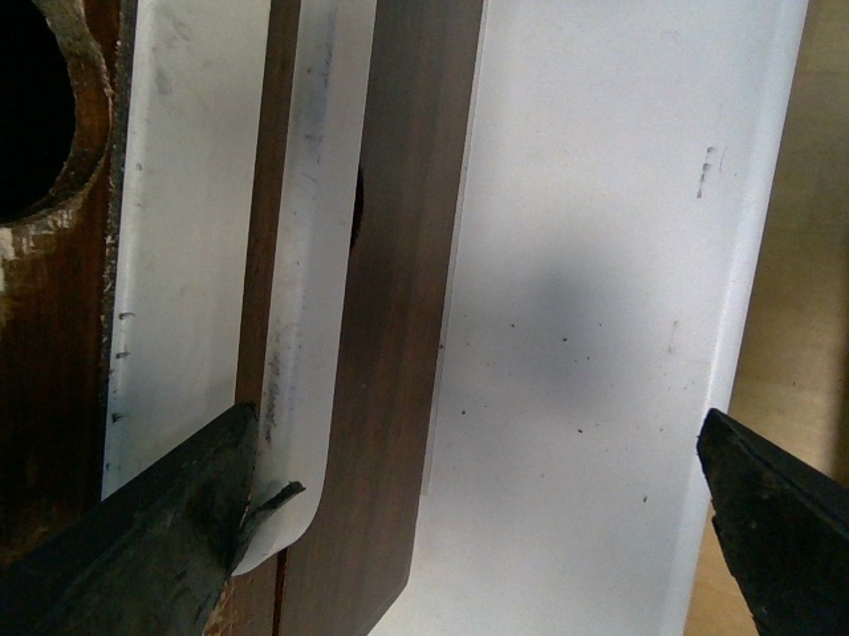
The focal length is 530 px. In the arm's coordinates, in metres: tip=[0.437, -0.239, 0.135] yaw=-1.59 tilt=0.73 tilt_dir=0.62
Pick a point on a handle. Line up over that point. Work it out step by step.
Handle: pixel (320, 265)
Spot straight below the gripper: (598, 382)
Offset right in the image ≈ -0.023 m
Offset up in the image ≈ 0.028 m
Image right, in the arm's axes = (cos(yaw), sin(yaw)) = (cos(-1.59), sin(-1.59)) = (-0.019, -1.000)
Image up, in the arm's axes = (-sin(yaw), cos(yaw)) = (1.000, -0.019)
Move = offset right × image right + offset up × image up = -0.023 × (-0.019, -1.000) + 0.028 × (1.000, -0.019) = (0.028, 0.022) m
New position = tip + move = (0.437, -0.239) + (0.028, 0.022) = (0.465, -0.217) m
Distance to move = √(0.028² + 0.022²) = 0.036 m
Lined up before moving (within 0.02 m)? 0.036 ≥ 0.02, so no
